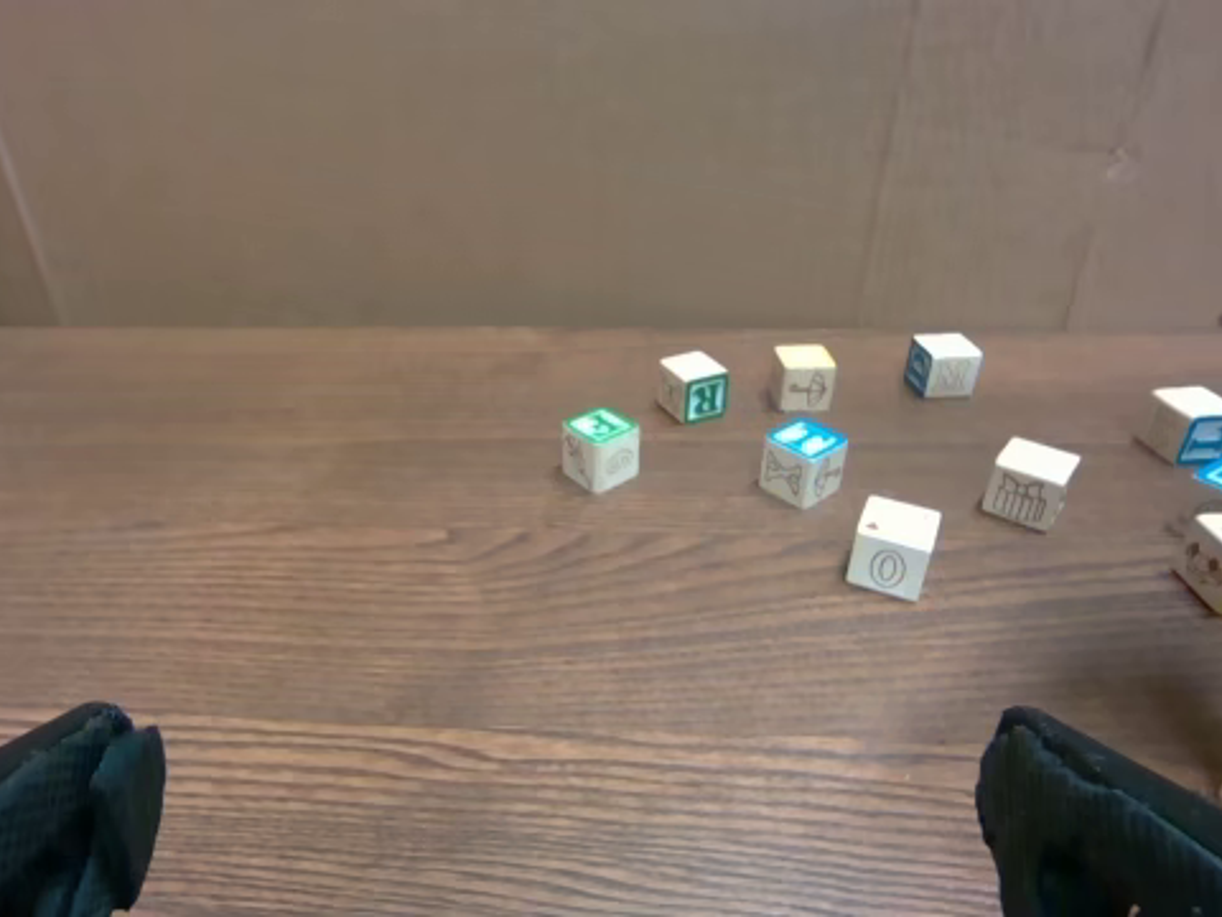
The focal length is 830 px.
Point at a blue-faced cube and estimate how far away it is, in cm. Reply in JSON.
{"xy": [805, 447], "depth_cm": 40.3}
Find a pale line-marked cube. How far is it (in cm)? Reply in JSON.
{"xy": [897, 533], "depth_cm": 34.5}
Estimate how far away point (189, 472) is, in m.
0.461
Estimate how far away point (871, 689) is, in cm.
30.9
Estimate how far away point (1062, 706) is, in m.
0.297
